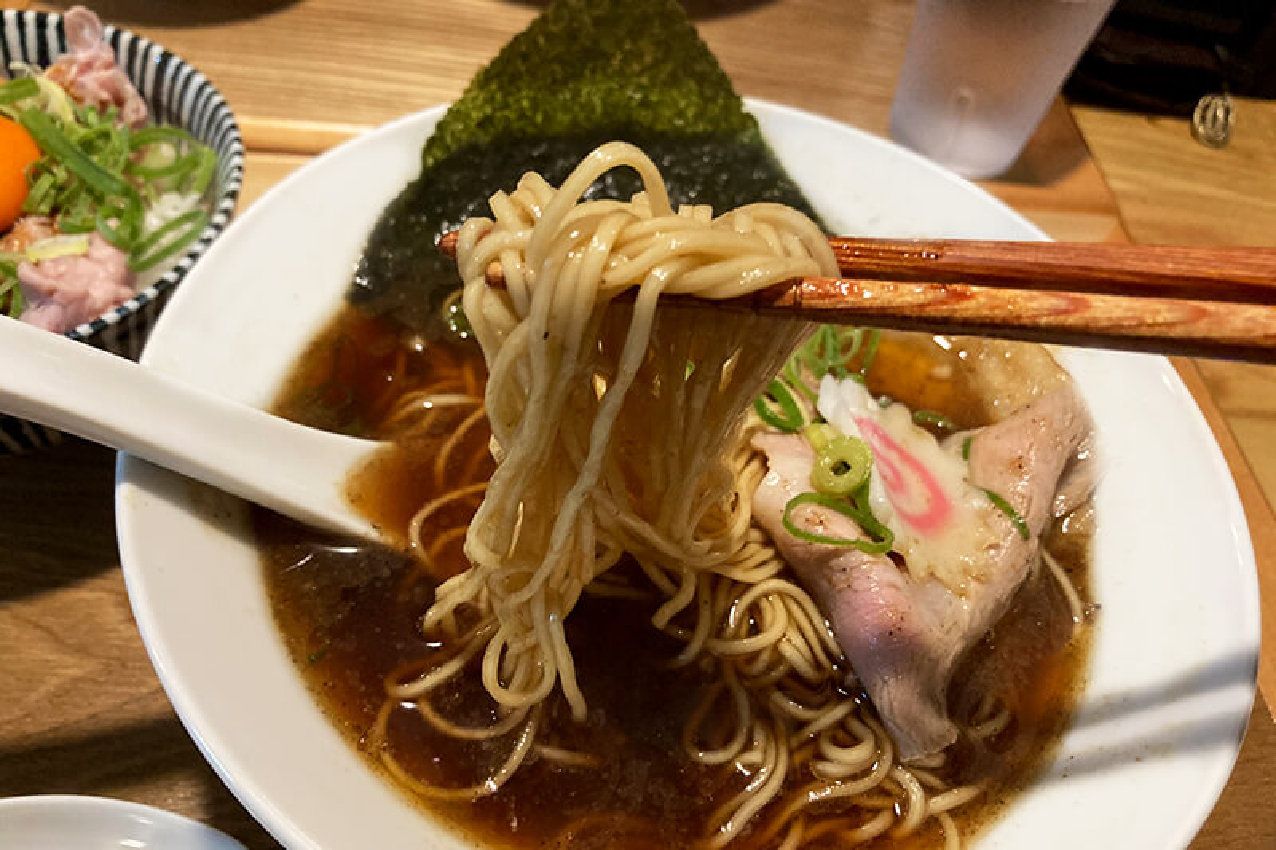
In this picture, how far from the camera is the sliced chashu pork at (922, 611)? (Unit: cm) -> 25.2 centimetres
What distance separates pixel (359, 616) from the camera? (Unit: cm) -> 25.9 centimetres
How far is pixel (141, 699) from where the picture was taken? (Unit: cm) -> 24.9 centimetres
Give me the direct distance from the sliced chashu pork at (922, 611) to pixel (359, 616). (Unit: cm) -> 12.0 centimetres
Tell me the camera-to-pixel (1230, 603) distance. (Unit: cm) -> 25.0 centimetres
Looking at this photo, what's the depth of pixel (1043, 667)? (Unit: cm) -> 26.2 centimetres
